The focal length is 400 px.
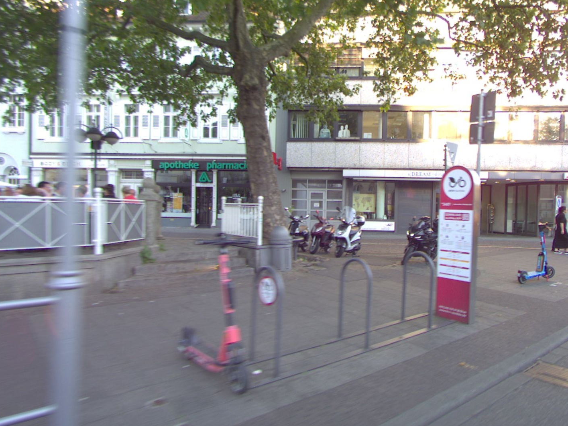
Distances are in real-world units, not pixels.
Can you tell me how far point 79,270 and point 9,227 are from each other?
104cm

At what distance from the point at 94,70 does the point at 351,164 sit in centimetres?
2017

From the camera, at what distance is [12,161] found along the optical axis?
25.1 metres

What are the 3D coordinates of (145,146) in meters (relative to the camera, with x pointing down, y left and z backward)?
(-3.76, 8.08, -23.77)

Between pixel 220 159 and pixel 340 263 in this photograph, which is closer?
pixel 340 263

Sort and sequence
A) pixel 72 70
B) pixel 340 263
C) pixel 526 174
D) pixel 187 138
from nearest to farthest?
pixel 72 70, pixel 340 263, pixel 526 174, pixel 187 138

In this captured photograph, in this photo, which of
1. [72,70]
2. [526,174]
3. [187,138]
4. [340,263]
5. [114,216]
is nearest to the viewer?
[72,70]

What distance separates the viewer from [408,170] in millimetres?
20653

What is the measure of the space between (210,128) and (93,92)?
26.1m

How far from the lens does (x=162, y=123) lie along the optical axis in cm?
2361

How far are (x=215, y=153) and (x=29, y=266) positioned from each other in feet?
58.1

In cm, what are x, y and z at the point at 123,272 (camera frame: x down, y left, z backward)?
(96, 267, -678)

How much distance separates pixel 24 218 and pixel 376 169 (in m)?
17.5

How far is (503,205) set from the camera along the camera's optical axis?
24077mm

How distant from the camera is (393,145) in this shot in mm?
21360

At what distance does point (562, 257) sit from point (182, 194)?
2311cm

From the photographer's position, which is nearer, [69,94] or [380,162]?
[69,94]

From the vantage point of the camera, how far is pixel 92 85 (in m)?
2.11

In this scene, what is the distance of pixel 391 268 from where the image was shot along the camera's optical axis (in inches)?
361

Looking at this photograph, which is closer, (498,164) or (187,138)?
(498,164)

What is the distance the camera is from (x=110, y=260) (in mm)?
6464

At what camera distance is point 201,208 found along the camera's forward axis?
2707 centimetres

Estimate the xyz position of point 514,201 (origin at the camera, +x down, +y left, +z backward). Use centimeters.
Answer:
(-69, -1406, -2355)
